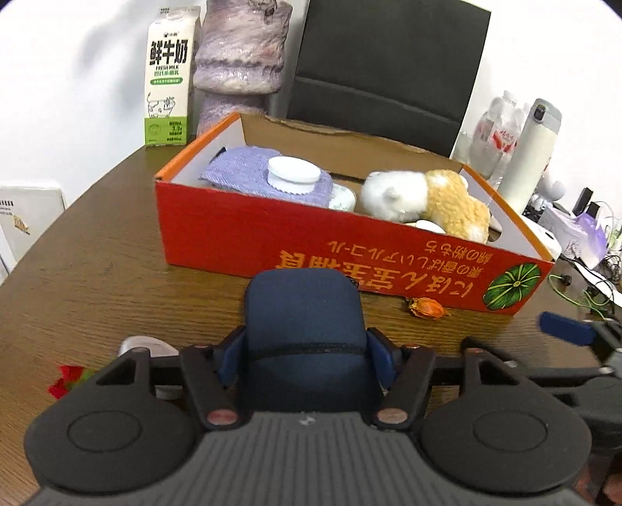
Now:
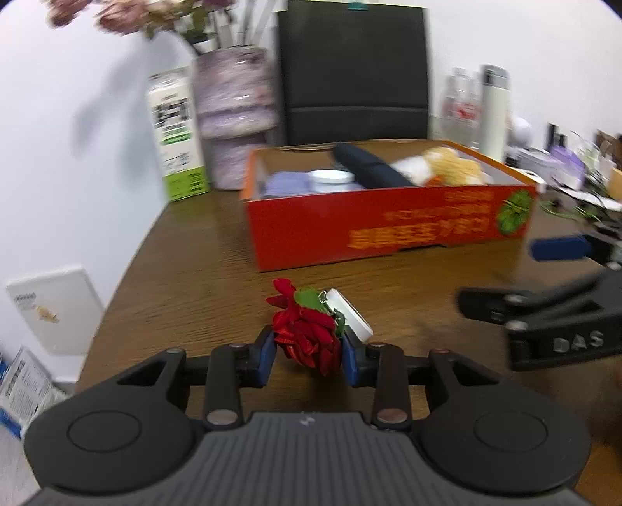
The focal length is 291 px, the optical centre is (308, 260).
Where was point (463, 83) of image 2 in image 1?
[509, 110]
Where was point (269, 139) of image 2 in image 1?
[270, 105]
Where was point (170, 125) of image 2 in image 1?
[164, 64]
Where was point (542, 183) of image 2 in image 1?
[558, 251]
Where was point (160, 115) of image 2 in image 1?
[157, 52]
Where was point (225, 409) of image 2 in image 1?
on the gripper
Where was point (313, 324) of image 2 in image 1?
hidden
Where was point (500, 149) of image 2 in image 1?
[526, 193]
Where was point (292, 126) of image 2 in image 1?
[293, 97]
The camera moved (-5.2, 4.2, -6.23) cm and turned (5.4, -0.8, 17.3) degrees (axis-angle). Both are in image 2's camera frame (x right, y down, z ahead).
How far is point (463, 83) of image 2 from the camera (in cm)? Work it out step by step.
Same point in image 1: (509, 110)
Lens distortion: too large to triangulate
Depth: about 48.9 cm
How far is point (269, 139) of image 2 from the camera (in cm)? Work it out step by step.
Same point in image 1: (270, 105)
Lens distortion: too large to triangulate
Depth: about 47.2 cm
